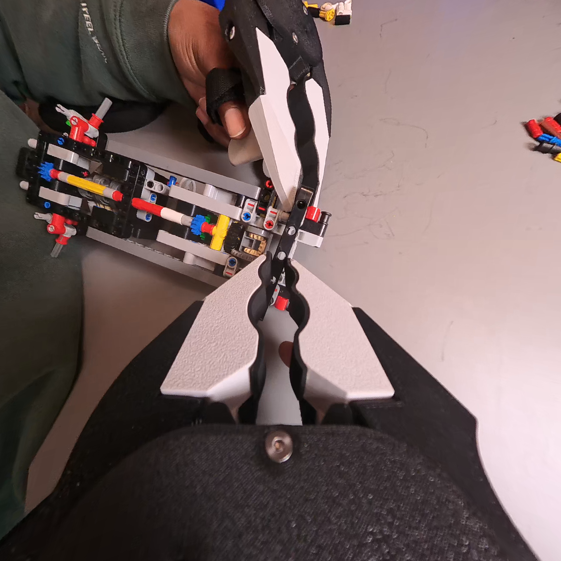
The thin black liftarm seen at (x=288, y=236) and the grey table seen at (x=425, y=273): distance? 10.4 centimeters
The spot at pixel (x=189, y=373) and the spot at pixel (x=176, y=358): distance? 0.7 centimeters
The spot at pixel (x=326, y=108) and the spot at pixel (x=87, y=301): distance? 26.2 centimeters
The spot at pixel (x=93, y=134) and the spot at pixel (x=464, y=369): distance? 30.9 centimeters
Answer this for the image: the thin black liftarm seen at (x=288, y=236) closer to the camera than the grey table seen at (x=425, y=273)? yep
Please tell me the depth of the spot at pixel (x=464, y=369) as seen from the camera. 14.5 centimeters
